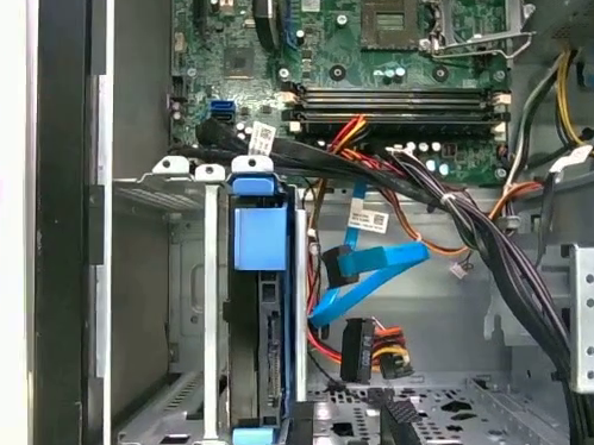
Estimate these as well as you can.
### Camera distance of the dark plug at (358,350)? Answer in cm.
approx. 17.2 centimeters

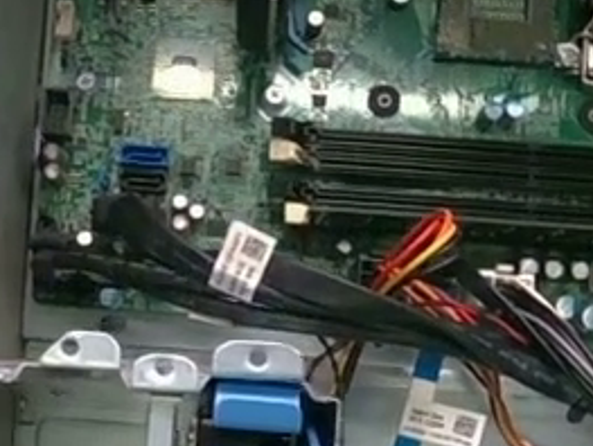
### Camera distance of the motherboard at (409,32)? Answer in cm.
approx. 33.2 centimeters

